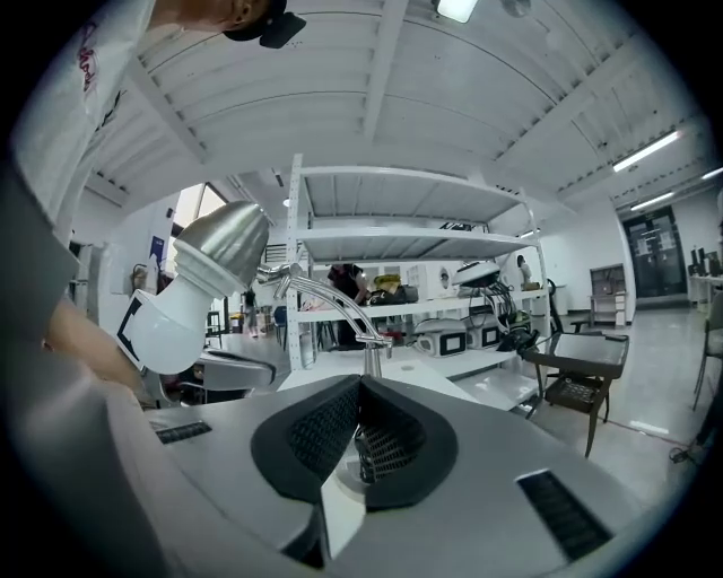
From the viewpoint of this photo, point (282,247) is 661.7 centimetres away.
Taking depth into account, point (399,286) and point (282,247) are 676.6 centimetres apart.
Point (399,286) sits 111.2 centimetres from the camera.
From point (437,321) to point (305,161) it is 191.9 centimetres.
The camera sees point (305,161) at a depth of 146.5 centimetres.
